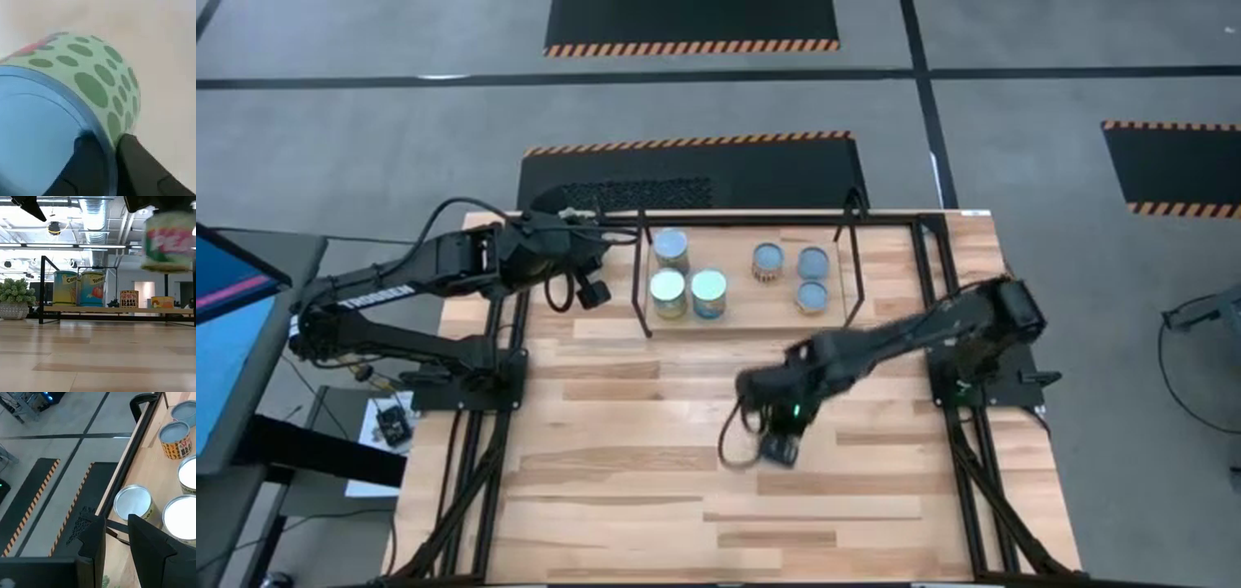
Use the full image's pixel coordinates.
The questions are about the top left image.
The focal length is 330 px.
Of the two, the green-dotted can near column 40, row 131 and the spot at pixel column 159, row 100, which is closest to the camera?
the green-dotted can near column 40, row 131
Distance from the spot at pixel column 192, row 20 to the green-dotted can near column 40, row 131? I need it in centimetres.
13.9 centimeters
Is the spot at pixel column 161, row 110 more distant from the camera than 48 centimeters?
no
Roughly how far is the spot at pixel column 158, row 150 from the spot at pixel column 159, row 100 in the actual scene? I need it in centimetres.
3.8 centimeters
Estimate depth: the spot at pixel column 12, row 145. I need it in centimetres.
11.6 centimeters
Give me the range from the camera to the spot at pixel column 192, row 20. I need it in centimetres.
21.0 centimeters
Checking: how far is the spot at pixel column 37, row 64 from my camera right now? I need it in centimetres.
9.8 centimeters
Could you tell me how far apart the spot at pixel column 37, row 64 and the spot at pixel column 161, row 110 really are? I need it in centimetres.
14.7 centimeters
